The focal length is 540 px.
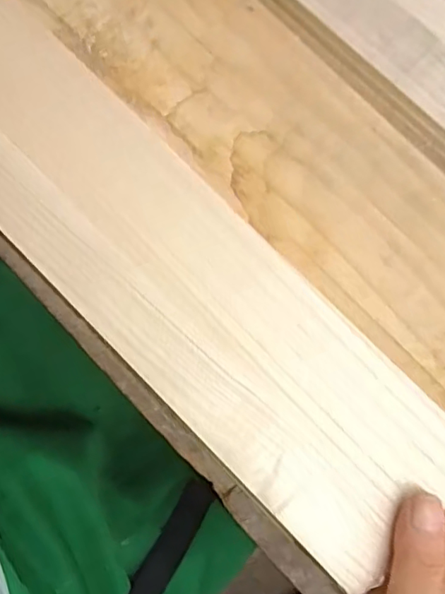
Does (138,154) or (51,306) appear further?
(51,306)

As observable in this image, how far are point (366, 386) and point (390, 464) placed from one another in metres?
0.038

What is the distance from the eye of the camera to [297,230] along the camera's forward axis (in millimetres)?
401

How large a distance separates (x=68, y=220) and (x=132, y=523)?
10.46 inches

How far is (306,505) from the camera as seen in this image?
0.263 meters

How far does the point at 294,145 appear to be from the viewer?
0.419 meters

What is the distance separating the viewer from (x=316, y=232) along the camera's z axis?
0.403 m

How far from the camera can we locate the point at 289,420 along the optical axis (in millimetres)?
270

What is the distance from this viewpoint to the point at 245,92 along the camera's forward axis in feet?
1.385

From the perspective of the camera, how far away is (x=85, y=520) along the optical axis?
377mm

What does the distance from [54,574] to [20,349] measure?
0.178m

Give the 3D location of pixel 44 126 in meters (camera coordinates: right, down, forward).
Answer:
(-0.098, -0.091, 0.285)

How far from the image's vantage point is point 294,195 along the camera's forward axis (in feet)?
1.338

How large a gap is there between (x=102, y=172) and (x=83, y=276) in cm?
5.7

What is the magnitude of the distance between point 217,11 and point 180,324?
10.98 inches

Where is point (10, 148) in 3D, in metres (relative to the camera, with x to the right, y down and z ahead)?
(-0.116, -0.080, 0.281)

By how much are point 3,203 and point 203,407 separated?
0.151 m

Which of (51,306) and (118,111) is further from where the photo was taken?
(51,306)

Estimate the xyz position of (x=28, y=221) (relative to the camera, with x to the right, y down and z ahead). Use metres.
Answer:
(-0.105, -0.040, 0.277)

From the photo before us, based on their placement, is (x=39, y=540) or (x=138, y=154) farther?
(x=39, y=540)

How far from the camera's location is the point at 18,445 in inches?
14.72
